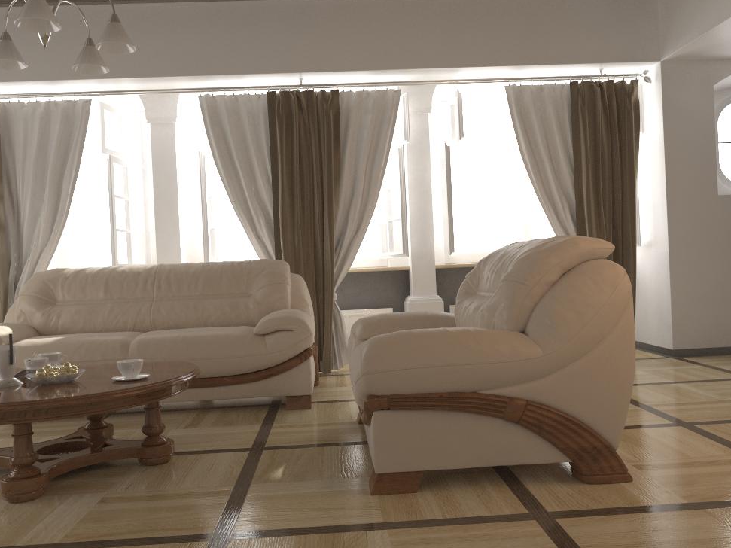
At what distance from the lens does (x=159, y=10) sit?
4978 mm

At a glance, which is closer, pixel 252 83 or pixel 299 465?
pixel 299 465

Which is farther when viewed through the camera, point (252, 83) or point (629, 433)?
point (252, 83)

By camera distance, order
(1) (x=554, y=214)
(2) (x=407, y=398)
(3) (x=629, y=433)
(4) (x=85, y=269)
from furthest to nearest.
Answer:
(1) (x=554, y=214), (4) (x=85, y=269), (3) (x=629, y=433), (2) (x=407, y=398)

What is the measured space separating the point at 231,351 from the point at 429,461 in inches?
69.9

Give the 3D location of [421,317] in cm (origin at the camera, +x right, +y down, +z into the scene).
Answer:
(28, 22, 336)

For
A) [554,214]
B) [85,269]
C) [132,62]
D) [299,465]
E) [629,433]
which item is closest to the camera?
[299,465]

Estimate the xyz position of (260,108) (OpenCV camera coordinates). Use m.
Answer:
(-0.82, -1.29, 5.21)

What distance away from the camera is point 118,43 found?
295 cm

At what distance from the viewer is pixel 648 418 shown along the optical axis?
329 cm

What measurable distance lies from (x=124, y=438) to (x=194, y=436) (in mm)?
364

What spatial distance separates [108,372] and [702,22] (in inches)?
173

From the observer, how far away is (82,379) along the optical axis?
2.80 meters

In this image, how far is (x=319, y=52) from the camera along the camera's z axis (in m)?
5.05

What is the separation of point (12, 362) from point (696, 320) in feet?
15.5

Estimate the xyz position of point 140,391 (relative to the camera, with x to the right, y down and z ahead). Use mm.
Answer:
(-856, 445, 2536)

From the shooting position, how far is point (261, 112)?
5203 mm

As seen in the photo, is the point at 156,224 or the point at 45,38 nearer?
the point at 45,38

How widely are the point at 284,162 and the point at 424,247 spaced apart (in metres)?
1.39

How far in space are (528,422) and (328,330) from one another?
9.48ft

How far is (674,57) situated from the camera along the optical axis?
5100 mm

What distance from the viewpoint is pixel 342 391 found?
14.4 feet

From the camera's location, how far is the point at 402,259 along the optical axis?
5.99 meters
